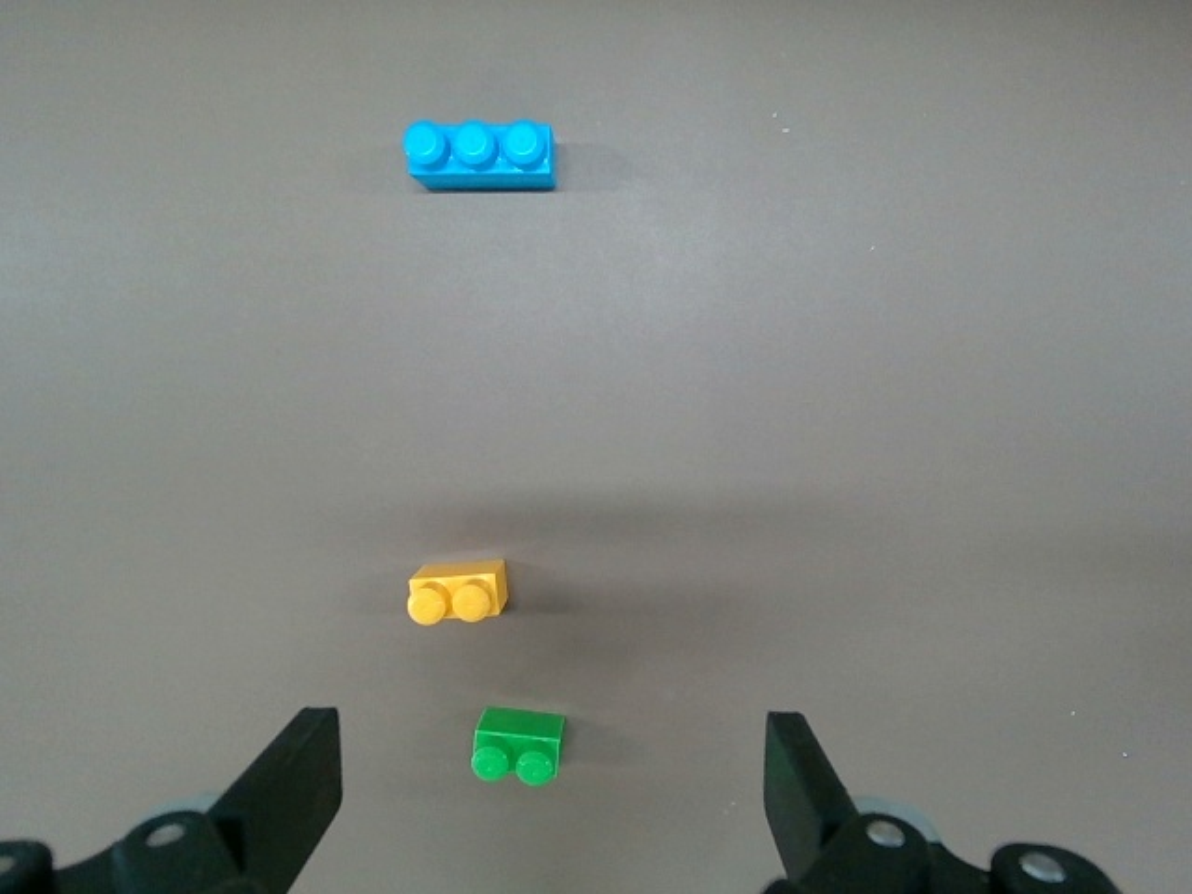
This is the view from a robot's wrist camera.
Prompt: The direction from the green brick at (514,740) to the yellow block at (470,591) in the image: down or up?
Response: up

Prompt: Is the green brick at (514,740) narrow enough for gripper fingers that max out at 4.7 cm? Reply YES or NO.
Response: NO

